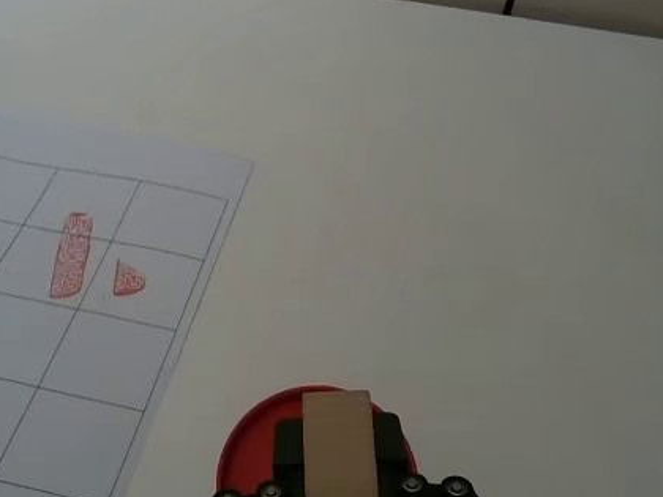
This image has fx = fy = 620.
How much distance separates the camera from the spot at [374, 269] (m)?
0.265 m.
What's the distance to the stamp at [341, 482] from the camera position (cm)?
15.1 cm.
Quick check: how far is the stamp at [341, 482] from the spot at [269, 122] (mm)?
197 mm.
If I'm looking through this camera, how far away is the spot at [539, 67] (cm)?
33.6 cm.
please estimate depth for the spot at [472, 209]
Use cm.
28.5 cm.
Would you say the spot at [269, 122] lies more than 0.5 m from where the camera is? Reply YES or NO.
NO.
